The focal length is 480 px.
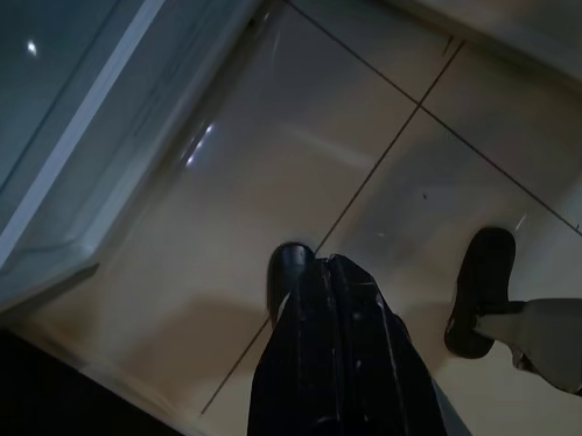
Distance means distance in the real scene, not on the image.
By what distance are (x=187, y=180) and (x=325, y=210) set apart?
0.661 ft

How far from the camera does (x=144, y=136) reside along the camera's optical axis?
1.843ft

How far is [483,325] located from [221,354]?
14.81 inches

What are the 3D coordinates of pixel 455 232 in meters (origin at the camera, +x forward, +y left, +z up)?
(0.706, -0.246, -0.022)

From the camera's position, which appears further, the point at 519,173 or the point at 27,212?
the point at 519,173

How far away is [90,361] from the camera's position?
2.194 feet

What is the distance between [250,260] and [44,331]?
298 mm

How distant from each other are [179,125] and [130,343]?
1.032ft

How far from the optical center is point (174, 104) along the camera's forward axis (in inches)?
22.93

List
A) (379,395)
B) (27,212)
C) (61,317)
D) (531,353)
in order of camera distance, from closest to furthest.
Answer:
(379,395)
(27,212)
(531,353)
(61,317)

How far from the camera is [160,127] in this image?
0.580 meters

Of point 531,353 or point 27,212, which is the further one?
point 531,353

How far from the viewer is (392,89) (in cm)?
68.6

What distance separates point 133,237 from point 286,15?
376 mm

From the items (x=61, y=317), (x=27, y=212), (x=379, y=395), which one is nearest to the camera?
(x=379, y=395)

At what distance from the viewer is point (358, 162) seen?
2.261 ft

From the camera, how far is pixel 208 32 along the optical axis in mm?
560

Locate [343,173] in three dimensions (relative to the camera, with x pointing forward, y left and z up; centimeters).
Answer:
(68.9, -7.6, 6.5)

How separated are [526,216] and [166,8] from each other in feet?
1.956

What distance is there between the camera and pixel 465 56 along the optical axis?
0.692 metres

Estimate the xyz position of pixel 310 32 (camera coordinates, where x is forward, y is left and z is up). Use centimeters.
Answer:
(67.2, -2.8, 26.2)

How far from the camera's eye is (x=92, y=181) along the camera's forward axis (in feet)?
1.655

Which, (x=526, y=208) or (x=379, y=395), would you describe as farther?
(x=526, y=208)
